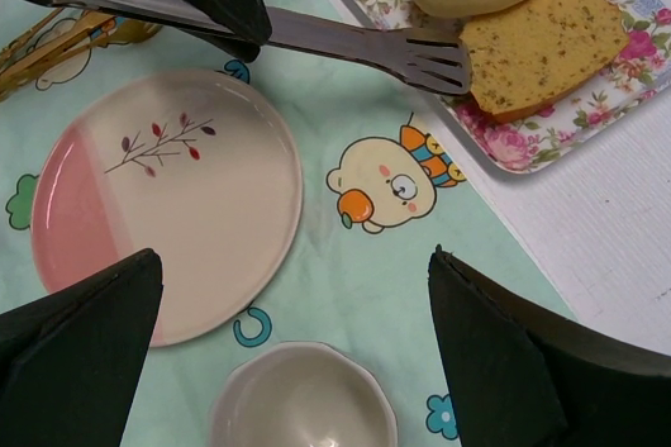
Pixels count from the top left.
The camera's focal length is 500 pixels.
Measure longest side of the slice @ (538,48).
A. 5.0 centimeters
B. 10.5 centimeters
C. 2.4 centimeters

B

